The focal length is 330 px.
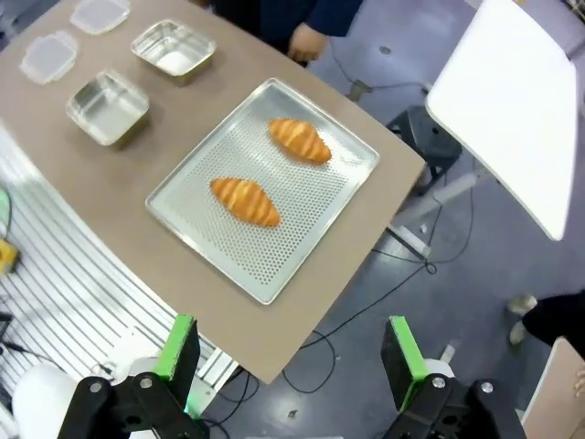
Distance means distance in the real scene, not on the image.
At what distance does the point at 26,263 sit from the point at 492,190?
2297 millimetres

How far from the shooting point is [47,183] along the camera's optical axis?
2.287 feet

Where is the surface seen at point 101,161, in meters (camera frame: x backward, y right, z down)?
(-0.606, -0.401, -0.136)

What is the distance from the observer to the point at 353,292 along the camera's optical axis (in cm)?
153.7

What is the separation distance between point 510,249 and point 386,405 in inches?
47.82

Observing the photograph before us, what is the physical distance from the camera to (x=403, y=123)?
4.529 ft

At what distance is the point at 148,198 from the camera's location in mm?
598

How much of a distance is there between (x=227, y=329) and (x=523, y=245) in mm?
2030

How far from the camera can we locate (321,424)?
136.2cm

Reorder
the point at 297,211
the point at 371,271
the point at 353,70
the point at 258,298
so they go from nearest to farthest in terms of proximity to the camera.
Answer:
the point at 258,298 → the point at 297,211 → the point at 371,271 → the point at 353,70

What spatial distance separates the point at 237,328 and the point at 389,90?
183.3cm

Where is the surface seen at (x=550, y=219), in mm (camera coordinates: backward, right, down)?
(-790, 779, -22)

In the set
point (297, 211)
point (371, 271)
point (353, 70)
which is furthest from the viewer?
point (353, 70)

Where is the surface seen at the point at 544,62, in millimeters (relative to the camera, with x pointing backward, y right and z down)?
(-1029, 1109, -723)

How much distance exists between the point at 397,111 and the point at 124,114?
5.444 ft

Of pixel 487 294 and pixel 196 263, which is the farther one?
pixel 487 294

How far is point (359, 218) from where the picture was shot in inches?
26.51

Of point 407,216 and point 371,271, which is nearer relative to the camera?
point 407,216

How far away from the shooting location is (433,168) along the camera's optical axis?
1.559 metres

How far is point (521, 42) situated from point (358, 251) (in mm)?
1246

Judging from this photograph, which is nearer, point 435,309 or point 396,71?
point 435,309

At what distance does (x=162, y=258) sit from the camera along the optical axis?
586mm

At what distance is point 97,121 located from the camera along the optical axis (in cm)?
62.0
